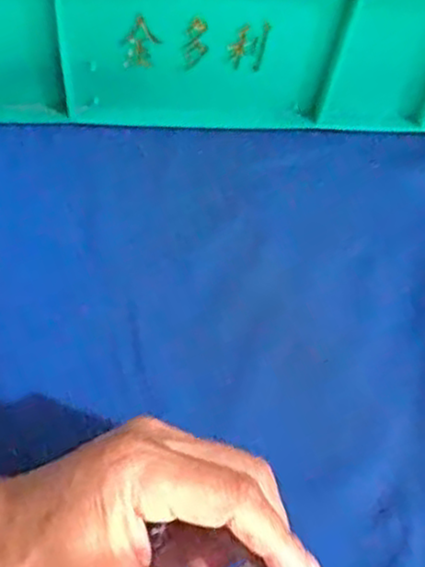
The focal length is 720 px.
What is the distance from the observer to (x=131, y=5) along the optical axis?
0.372 m

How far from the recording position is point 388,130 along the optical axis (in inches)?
18.52

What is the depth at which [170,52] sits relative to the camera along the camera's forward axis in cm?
40.8

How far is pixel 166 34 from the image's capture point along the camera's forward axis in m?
0.395

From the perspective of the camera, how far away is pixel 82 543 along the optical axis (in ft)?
0.884

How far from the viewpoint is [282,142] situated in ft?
1.498

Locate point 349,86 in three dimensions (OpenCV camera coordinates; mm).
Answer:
(84, -122, 441)

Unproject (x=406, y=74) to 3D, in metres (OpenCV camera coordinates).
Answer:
(0.117, -0.127, 0.434)

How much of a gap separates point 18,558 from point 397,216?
284mm

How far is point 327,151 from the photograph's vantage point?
455 millimetres

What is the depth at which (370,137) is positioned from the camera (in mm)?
467

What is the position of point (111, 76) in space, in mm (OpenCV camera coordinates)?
(-61, -125, 425)

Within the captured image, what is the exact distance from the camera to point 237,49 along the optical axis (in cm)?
40.9
